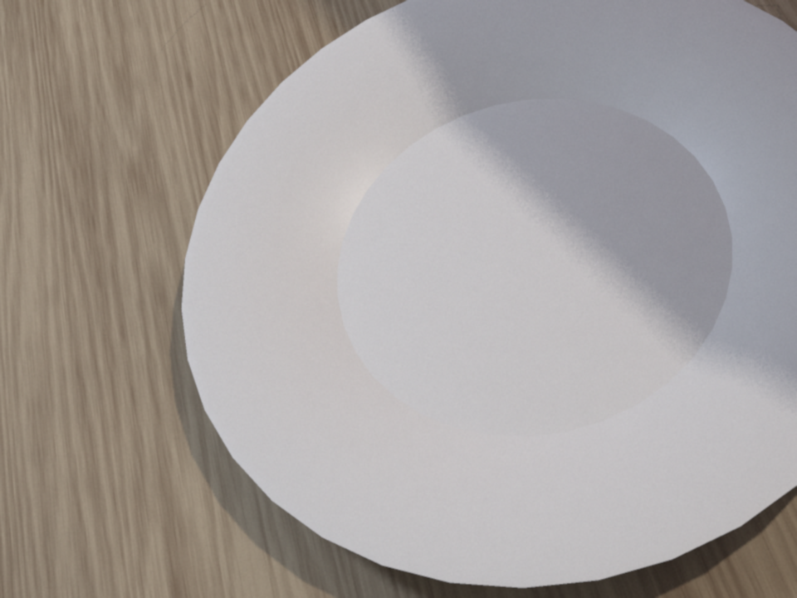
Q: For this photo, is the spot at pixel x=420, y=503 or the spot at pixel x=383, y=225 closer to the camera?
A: the spot at pixel x=420, y=503
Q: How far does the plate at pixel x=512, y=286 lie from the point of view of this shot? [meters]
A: 0.283 m
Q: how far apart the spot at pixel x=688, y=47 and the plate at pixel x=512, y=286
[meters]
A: 0.081 m
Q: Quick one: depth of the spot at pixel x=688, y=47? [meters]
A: 0.297 m
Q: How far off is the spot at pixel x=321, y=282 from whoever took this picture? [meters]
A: 0.294 m
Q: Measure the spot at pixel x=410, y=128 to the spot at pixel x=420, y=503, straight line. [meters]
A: 0.113 m
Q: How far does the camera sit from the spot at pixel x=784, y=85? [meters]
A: 0.283 m
